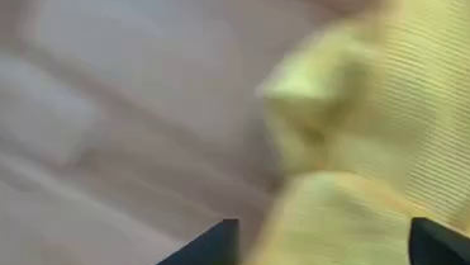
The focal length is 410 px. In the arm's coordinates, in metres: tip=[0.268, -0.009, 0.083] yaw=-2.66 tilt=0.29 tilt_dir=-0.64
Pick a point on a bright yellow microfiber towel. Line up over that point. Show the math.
Bright yellow microfiber towel: pixel (451, 118)
Going straight down, the gripper lands at: (338, 192)
Gap right in the picture ≈ 0.047 m
Gap up in the picture ≈ 0.032 m
Picture right, in the arm's axes = (cos(yaw), sin(yaw)) = (cos(-2.66), sin(-2.66)) = (-0.886, -0.463)
Picture up, in the arm's axes = (-sin(yaw), cos(yaw)) = (0.463, -0.886)
Move = gap right * picture right + gap up * picture up = 0.047 * (-0.886, -0.463) + 0.032 * (0.463, -0.886) = (-0.027, -0.050) m
Target = tip + move = (0.268, -0.009) + (-0.027, -0.050) = (0.241, -0.059) m
Distance to move = sqrt((-0.027)^2 + (-0.050)^2) = 0.057 m
Lined up already (within 0.02 m)? 0.057 >= 0.02, so no
